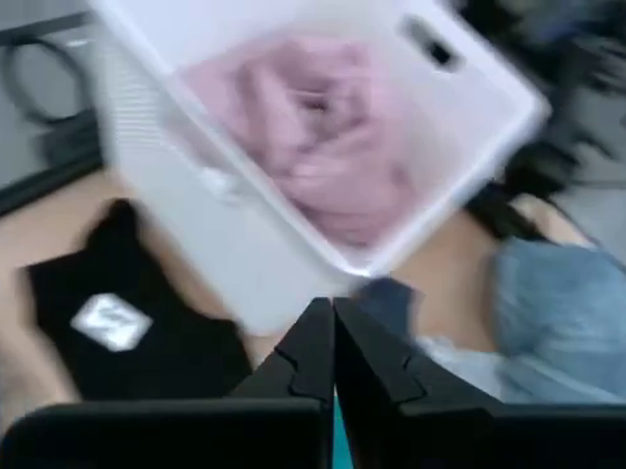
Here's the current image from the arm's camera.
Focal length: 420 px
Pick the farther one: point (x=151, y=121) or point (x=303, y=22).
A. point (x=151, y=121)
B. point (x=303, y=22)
B.
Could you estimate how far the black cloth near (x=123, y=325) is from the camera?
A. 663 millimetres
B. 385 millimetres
B.
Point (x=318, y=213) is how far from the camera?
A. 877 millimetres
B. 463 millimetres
B.
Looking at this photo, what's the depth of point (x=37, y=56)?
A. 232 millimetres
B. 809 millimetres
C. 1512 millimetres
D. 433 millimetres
C.
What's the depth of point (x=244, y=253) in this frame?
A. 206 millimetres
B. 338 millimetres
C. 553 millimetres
B.
